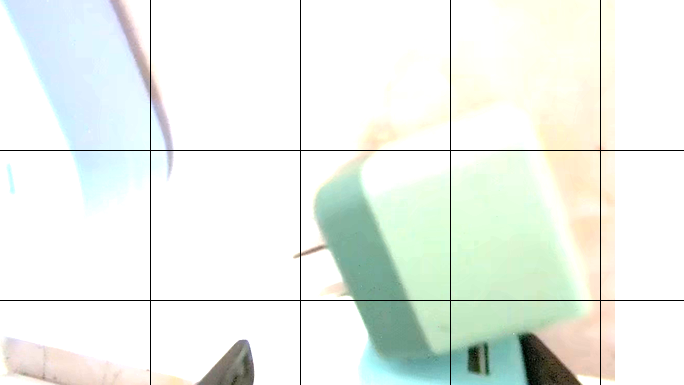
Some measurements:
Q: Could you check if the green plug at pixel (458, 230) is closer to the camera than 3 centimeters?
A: no
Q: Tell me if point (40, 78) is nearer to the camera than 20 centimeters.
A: yes
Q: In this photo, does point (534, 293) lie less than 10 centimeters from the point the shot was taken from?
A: yes
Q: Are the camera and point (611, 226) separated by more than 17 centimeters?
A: no
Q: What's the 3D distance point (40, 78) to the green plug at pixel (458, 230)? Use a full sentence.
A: A string stretched from point (40, 78) to the green plug at pixel (458, 230) would measure 9.4 centimeters.
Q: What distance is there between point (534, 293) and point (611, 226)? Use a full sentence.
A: The distance from point (534, 293) to point (611, 226) is 3.2 centimeters.
